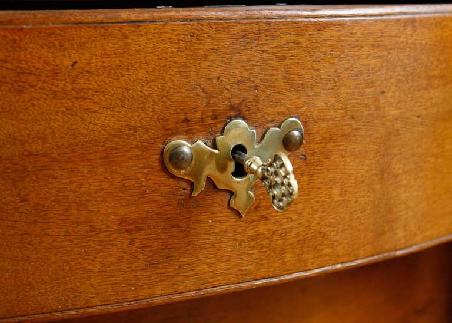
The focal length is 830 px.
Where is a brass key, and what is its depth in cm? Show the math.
Pixel: (272, 177)
Edge pixels: (235, 150), (295, 198)
Size in pixels = √((295 - 235)² + (198 - 150)²) = 77 px
True size ≈ 3.4 cm
Depth = focal length × true size / size in pixels = 830 × 3.4 / 77 = 36.6 cm
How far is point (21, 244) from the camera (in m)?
0.359
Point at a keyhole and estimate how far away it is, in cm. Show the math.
Pixel: (238, 165)
Edge pixels: (239, 144), (239, 178)
Size in pixels = 178 - 144 = 34 px
True size ≈ 1.6 cm
Depth = focal length × true size / size in pixels = 830 × 1.6 / 34 = 39.1 cm
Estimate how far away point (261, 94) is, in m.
0.381
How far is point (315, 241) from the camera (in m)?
0.416
